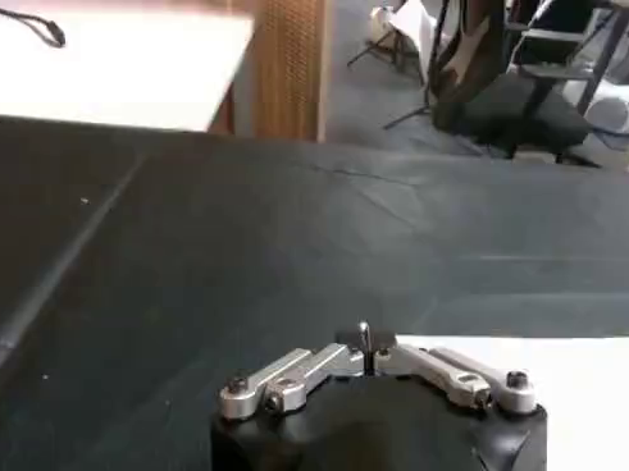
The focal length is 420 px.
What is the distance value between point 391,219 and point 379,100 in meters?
2.624

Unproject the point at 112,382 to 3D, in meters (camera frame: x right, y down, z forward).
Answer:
(-0.095, 0.069, 0.205)

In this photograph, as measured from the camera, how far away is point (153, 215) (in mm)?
301

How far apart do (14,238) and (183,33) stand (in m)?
0.495

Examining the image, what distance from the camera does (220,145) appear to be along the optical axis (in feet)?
1.259

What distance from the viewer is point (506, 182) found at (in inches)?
14.48

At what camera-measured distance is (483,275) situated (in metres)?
0.274

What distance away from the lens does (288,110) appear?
91.1 centimetres

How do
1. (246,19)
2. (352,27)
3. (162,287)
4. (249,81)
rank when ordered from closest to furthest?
(162,287), (246,19), (249,81), (352,27)

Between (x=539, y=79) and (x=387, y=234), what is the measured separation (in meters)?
1.137

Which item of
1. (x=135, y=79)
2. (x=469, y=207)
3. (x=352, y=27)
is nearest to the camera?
(x=469, y=207)

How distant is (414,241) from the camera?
29.8cm

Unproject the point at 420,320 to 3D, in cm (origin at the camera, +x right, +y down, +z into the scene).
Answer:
(6.2, 5.0, 24.3)

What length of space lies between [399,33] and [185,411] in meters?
3.229

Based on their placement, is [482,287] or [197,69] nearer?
[482,287]

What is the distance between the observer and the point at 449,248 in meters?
0.294

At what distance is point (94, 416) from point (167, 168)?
0.207 metres

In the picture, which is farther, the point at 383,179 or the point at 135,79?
the point at 135,79

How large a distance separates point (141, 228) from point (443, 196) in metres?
0.230

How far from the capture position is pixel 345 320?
24.0 cm

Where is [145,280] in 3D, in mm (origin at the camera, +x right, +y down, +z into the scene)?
(-98, 27, 255)

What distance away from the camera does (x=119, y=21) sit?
2.247 ft

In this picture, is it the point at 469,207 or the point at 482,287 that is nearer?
the point at 482,287
